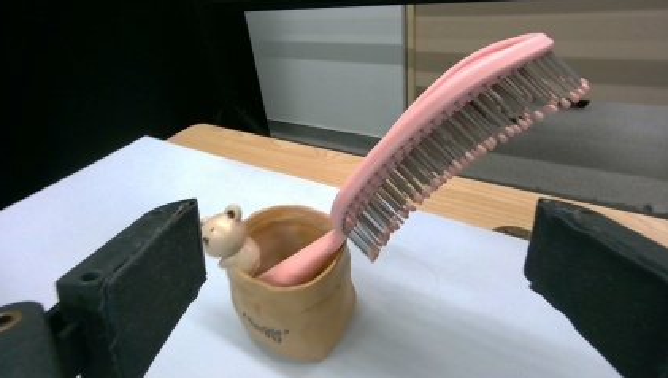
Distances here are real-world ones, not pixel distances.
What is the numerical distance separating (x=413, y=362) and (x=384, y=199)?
5.04 inches

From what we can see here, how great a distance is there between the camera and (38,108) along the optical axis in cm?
107.0

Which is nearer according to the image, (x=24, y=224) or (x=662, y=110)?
(x=24, y=224)

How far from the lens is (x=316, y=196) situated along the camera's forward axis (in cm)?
37.1

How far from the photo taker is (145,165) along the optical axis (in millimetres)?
475

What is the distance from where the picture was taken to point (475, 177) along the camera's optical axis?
4.540ft

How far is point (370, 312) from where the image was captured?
25.0cm

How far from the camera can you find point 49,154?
112.5 cm

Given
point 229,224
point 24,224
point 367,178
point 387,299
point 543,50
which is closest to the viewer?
point 543,50

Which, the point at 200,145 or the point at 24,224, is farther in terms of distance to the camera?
the point at 200,145

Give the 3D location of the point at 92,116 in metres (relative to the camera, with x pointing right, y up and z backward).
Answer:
(-0.856, 0.257, -1.212)

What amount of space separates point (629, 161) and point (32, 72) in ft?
6.871

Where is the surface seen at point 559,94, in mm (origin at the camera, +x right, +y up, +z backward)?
(79, 33, -121)

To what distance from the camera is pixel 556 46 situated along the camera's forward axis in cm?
107.7

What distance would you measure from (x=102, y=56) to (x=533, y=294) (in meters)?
1.443

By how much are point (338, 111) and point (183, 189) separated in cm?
124.0

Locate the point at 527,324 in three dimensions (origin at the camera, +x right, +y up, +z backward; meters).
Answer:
(0.128, -0.090, -0.227)

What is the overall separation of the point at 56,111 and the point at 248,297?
4.235ft

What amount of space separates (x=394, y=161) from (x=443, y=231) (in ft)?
0.613

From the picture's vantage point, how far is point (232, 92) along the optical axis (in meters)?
1.493

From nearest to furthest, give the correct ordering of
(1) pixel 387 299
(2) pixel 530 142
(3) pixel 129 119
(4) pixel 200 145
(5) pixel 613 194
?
(1) pixel 387 299, (4) pixel 200 145, (5) pixel 613 194, (3) pixel 129 119, (2) pixel 530 142

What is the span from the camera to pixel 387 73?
136.3cm

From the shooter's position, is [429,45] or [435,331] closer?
[435,331]
